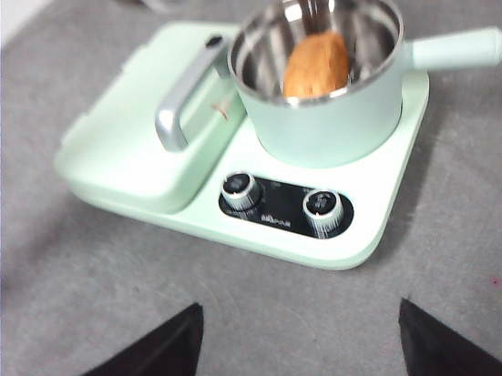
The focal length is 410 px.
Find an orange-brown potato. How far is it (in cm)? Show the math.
Pixel: (316, 70)
Edge pixels: (288, 64), (348, 64)
Apparent span = 348 - 288 = 60 px
Physical span: about 5.5 cm
Distance = focal length * physical span / apparent span = 410 * 5.5 / 60 = 37.6 cm
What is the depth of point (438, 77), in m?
0.506
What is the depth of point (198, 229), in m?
0.396
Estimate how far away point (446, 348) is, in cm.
9.1
